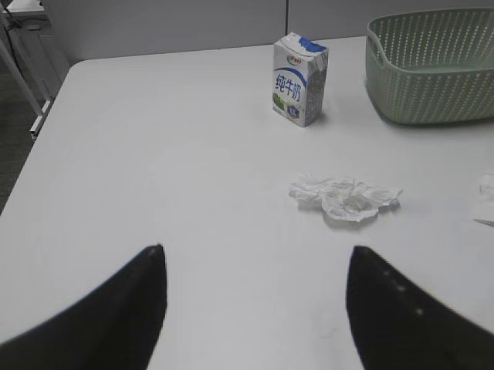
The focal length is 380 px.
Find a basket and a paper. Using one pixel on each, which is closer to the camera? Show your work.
Basket: pixel (429, 59), depth: about 59.9 cm
Paper: pixel (347, 200), depth: about 42.2 cm
Comparison: 42.2 < 59.9
Closer to the camera: paper
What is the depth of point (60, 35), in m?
0.65
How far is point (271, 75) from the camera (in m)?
0.62
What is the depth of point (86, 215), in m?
0.45
